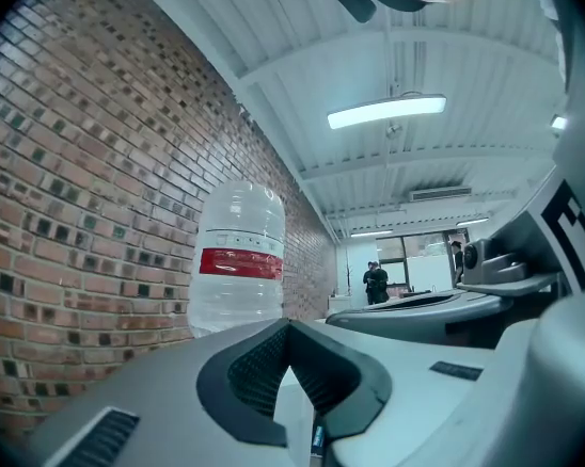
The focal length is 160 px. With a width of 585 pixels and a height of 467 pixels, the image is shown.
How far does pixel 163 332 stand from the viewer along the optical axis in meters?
0.486

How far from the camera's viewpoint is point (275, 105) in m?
1.541

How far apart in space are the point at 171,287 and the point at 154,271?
0.332ft

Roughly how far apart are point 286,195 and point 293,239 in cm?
53.3

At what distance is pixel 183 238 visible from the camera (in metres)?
0.663

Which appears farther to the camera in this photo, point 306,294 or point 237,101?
point 306,294

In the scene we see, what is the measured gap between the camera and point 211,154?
882 millimetres

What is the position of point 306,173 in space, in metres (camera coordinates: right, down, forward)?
(0.229, -0.962, 2.471)

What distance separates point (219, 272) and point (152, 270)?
1.469 feet

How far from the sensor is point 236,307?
296 millimetres

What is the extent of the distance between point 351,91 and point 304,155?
3.525 feet

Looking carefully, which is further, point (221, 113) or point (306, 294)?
point (306, 294)

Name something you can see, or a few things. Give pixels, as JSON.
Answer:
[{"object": "bottle", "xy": [238, 258]}]

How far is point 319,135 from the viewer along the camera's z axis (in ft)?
6.284

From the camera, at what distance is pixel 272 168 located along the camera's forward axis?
167.0cm

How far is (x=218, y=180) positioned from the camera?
3.014 ft

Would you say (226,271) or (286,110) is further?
(286,110)

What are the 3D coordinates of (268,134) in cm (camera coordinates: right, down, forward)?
(-27.0, -111.2, 164.0)
